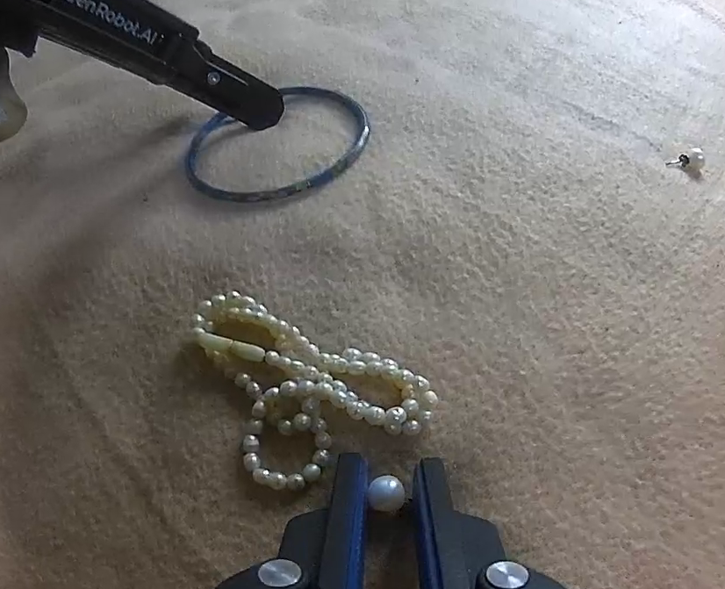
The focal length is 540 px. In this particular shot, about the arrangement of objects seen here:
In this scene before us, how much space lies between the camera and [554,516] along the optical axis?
0.118 metres

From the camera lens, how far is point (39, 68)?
0.883ft

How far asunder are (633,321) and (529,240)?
0.137 ft

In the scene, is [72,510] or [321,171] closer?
[72,510]

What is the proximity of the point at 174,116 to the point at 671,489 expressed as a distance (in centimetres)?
23.1

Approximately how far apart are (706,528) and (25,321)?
0.220m

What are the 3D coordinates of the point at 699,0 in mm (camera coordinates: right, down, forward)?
(239, -218, 294)

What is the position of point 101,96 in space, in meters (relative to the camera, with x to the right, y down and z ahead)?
(-0.131, -0.101, 0.238)

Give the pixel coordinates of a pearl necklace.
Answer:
(306, 377)

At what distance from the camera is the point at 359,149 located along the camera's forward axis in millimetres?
194

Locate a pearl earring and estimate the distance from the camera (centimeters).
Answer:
[384, 494], 12.1 centimeters

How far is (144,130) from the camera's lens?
0.707 feet

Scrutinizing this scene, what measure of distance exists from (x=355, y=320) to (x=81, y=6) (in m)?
0.117

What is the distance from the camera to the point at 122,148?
0.209 meters

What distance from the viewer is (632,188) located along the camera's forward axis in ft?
0.587

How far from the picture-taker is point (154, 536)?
0.121 meters

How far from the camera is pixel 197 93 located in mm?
181

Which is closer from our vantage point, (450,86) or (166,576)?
(166,576)

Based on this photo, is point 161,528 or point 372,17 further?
point 372,17
